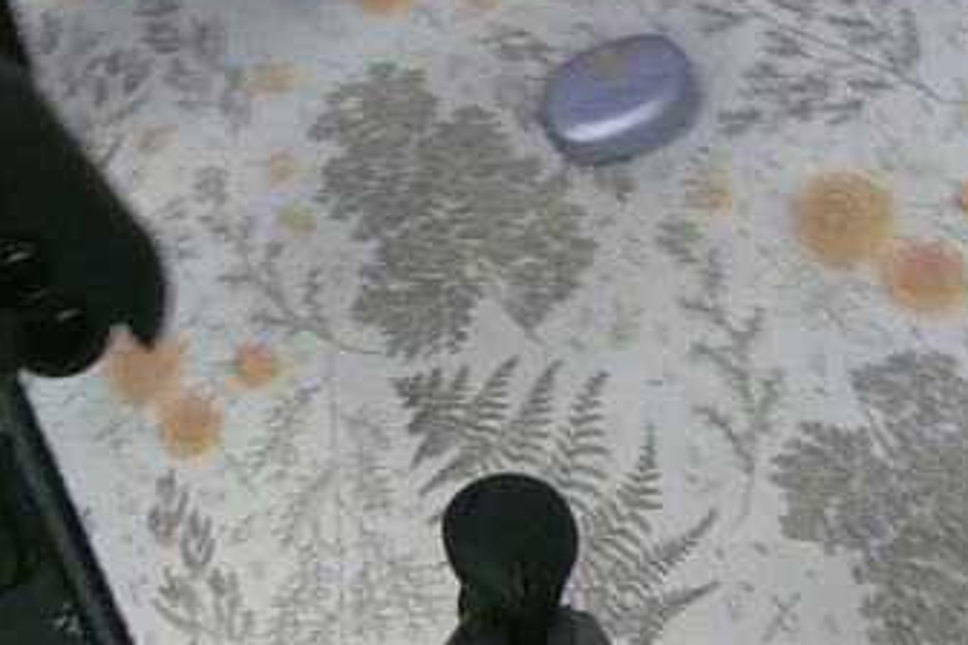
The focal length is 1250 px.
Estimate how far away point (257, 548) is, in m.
0.518
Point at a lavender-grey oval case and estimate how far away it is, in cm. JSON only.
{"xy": [620, 96], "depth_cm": 49.9}
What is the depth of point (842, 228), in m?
0.490
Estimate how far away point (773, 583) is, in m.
0.464
